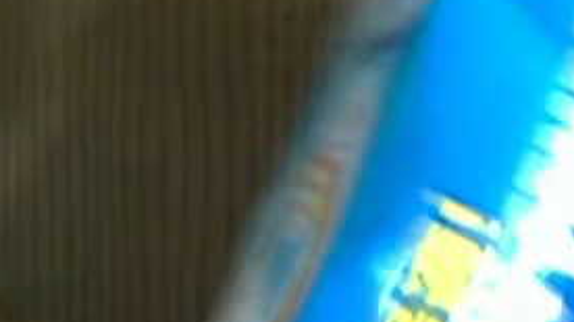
Quick one: the surface at (450, 121) or the surface at (159, 161), which is farther out from the camera? Return JSON.

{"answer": "surface at (159, 161)"}

How far is it from the surface at (458, 208) over to the surface at (25, 65)? (Unit: m) Return JSON.

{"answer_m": 0.136}

Please determine how far apart the surface at (159, 161) and the surface at (188, 185) are. (Unit: m) Return JSON.

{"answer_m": 0.010}

What's the distance from my viewpoint to the surface at (458, 208)? (Unit: m) Return JSON.

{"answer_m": 0.067}

